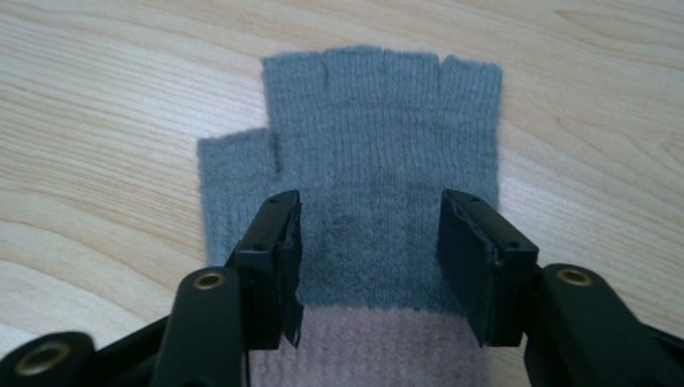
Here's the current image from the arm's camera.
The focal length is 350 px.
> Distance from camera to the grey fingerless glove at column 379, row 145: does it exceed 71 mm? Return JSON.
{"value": true}
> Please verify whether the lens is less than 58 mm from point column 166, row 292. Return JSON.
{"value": false}
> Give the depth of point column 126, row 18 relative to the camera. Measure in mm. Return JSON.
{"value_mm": 163}
